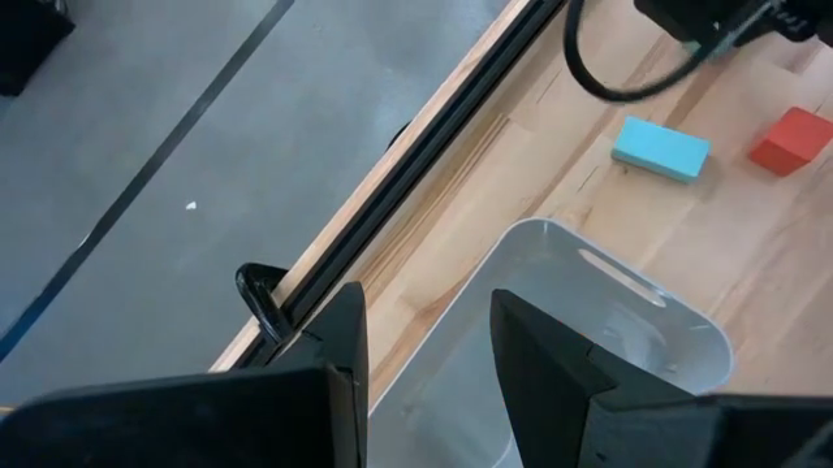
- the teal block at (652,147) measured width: 3.2 cm
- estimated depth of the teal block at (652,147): 31.1 cm
